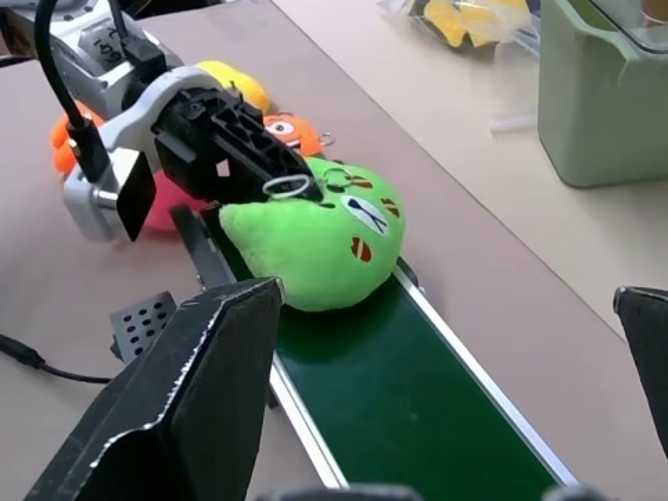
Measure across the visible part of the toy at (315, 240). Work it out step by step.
Actual span ≈ 9.8 cm
Endpoints: (255, 275), (396, 194)
Apparent span = sqrt((396 - 255)^2 + (275 - 194)^2) = 163 px
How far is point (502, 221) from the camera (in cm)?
43.4
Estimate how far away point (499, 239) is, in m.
0.42
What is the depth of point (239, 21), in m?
0.66
